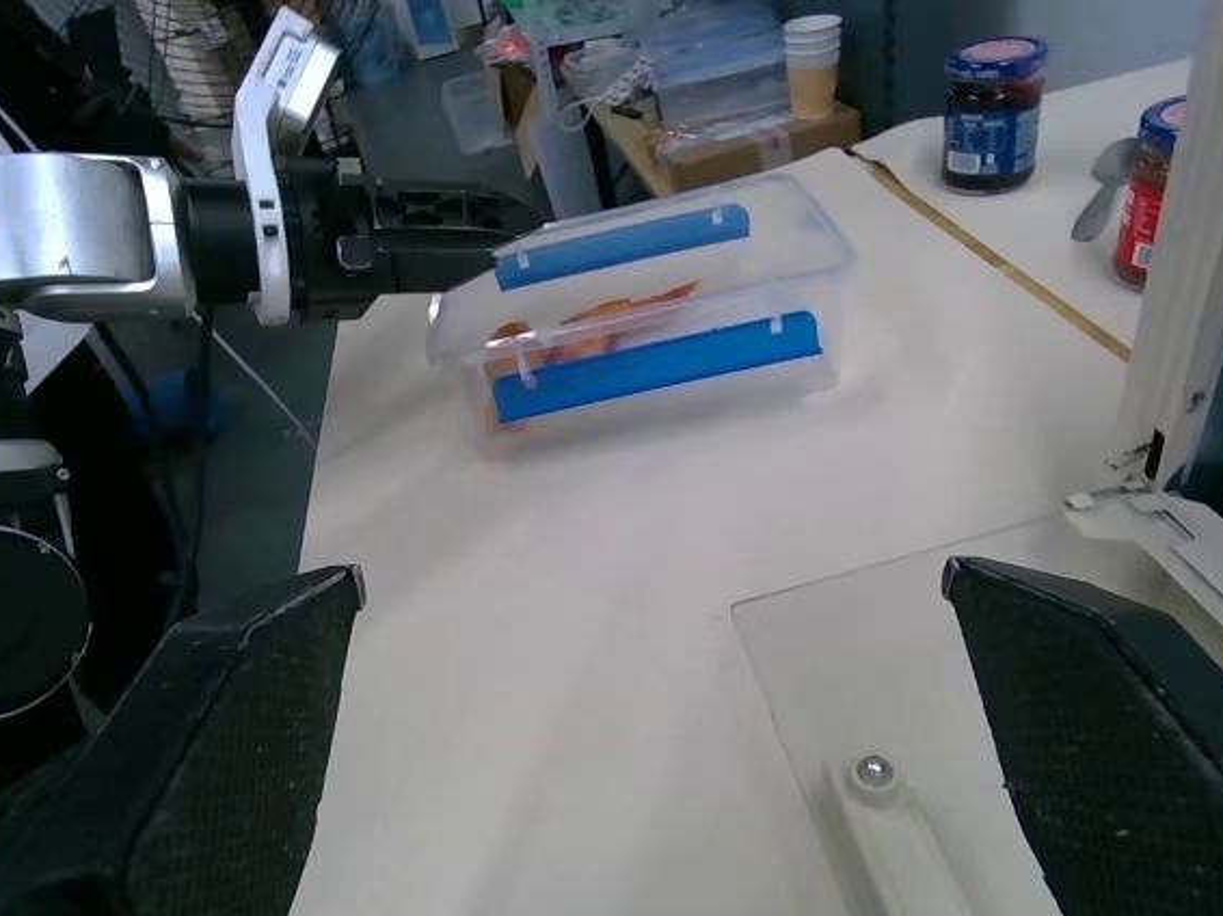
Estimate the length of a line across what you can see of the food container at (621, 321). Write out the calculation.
True size ≈ 18.3 cm
Edge pixels: (445, 364), (850, 267)
Size in the image = √((850 − 445)² + (364 − 267)²) = 416 px
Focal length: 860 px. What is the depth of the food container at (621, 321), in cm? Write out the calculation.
Depth = focal length × true size / size in the image = 860 × 18.3 / 416 = 37.8 cm
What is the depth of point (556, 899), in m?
0.24
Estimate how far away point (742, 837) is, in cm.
24.5
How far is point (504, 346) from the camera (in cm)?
37.6
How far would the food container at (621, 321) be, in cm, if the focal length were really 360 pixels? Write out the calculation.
Depth = focal length × true size / size in the image = 360 × 18.3 / 416 = 15.8 cm
